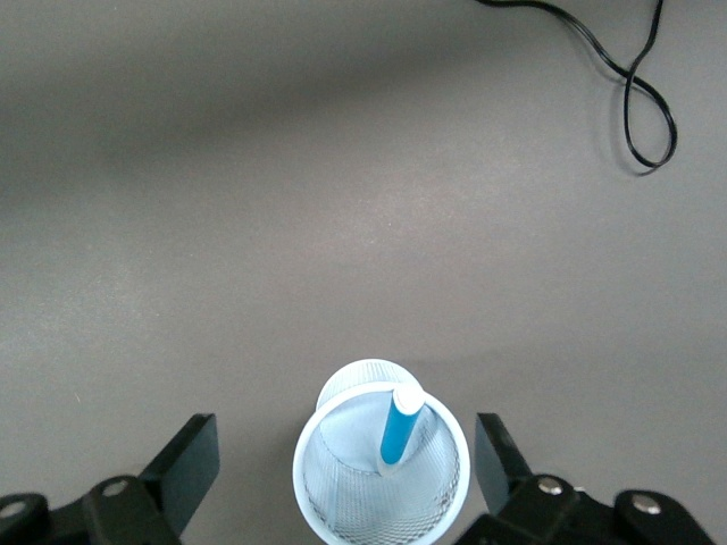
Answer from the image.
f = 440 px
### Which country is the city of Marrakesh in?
Morocco

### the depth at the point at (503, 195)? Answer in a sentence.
I'd estimate 12.9 in.

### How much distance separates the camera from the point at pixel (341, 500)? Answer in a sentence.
It's about 10.1 in away.

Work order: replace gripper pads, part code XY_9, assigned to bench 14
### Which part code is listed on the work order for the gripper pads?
XY_9

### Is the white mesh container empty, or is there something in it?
Something is in it

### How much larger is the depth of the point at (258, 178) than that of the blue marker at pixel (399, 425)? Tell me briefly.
Looks like 4.4 in.

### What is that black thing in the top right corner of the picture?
A looped cable

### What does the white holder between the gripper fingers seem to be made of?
White mesh, probably metal

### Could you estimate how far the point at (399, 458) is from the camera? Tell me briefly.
Looks like 10.3 in.

